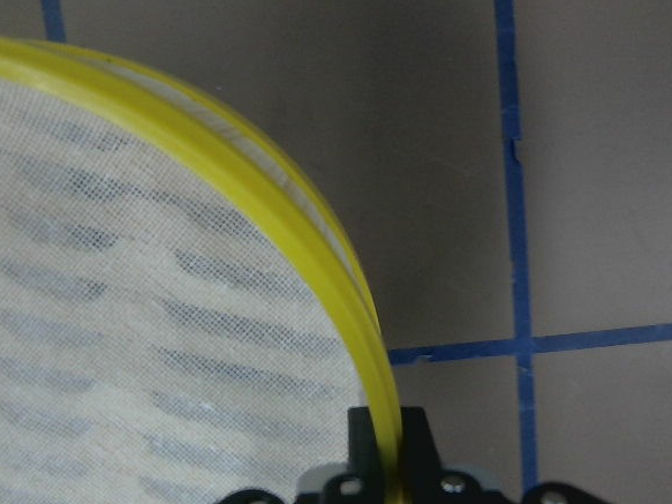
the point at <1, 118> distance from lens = 14.9 centimetres
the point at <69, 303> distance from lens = 17.3 centimetres
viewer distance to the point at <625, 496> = 32.8 centimetres
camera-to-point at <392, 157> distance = 29.3 centimetres
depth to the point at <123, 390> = 18.1 centimetres
